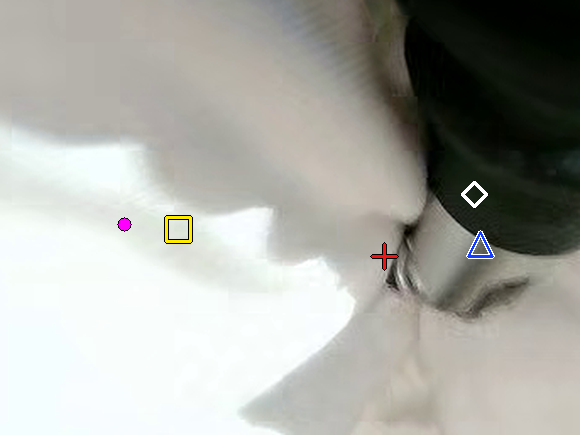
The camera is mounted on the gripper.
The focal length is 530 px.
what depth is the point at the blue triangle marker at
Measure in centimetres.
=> 7.3 centimeters.
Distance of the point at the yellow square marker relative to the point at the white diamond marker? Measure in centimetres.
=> Close to 3.9 centimeters.
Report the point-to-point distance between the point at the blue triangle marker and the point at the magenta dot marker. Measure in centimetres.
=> Around 4.8 centimeters, point to point.
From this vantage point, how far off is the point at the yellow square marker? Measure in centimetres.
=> 7.1 centimeters or so.
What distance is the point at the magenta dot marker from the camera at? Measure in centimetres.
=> Approximately 6.9 centimeters.
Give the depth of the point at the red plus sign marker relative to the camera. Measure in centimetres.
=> About 8.6 centimeters from the camera.
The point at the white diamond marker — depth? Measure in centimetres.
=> Depth: 6.8 centimeters.
